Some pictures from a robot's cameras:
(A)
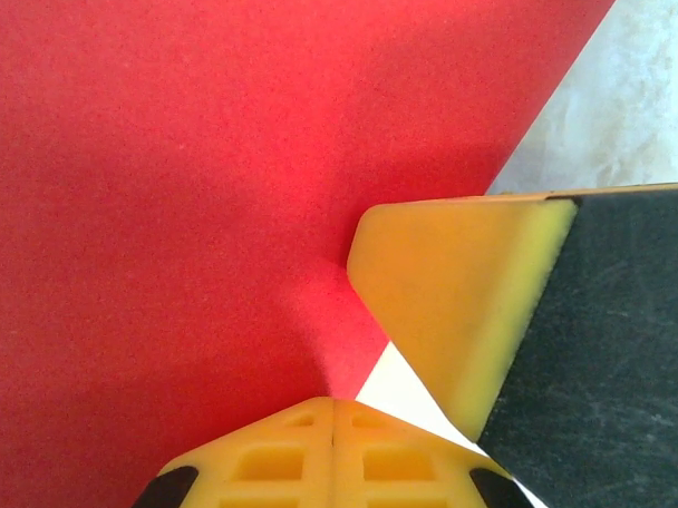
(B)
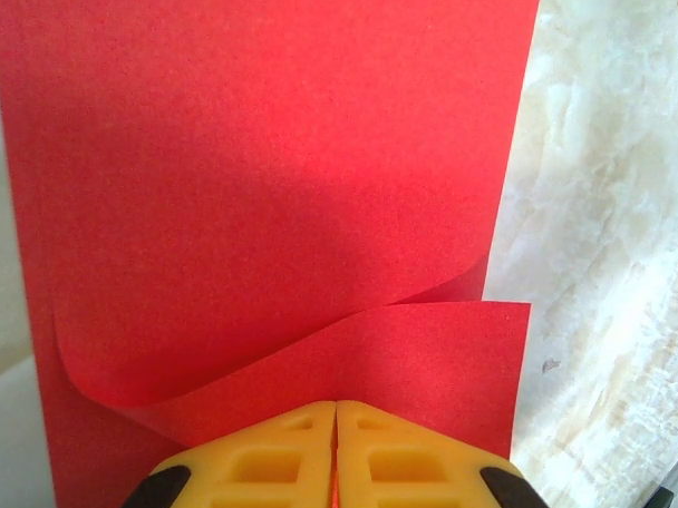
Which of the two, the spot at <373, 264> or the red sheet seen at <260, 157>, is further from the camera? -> spot at <373, 264>
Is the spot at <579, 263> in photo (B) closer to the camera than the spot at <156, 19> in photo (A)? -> Nope.
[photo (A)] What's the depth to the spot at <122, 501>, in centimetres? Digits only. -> 7.4
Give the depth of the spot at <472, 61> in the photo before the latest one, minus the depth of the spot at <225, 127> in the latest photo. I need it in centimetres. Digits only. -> 3.6
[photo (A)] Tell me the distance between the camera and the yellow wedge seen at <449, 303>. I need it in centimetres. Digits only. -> 6.1
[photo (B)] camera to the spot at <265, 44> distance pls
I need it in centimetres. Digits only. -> 6.2
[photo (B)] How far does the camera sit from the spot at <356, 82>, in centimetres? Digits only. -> 7.4
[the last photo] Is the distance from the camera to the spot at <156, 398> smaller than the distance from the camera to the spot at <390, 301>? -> Yep.
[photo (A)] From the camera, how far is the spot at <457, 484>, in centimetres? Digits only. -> 5.9
